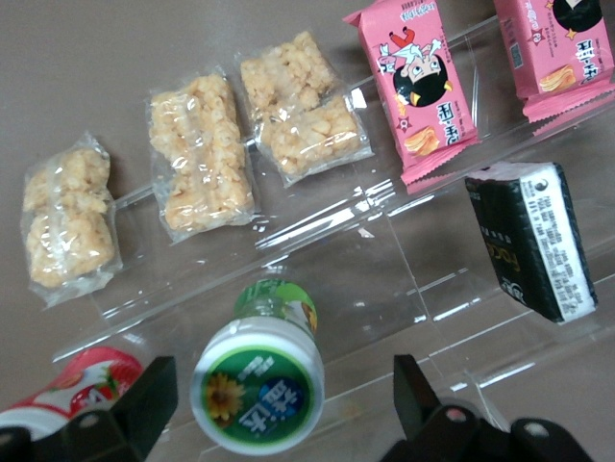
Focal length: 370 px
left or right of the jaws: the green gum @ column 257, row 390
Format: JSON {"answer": "left"}
